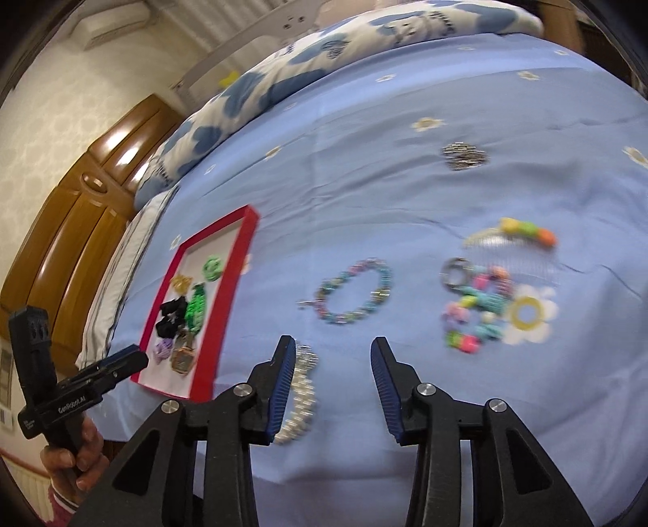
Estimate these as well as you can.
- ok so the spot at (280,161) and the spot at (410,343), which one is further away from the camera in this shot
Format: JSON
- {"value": "spot at (280,161)"}
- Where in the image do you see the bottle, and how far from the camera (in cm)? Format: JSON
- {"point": null, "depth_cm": null}
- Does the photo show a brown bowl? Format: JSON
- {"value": false}
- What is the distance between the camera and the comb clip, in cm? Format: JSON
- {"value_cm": 15.0}
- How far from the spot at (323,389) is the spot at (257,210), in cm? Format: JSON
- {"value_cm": 30.5}
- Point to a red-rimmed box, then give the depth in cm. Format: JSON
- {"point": [246, 227], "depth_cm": 33.6}
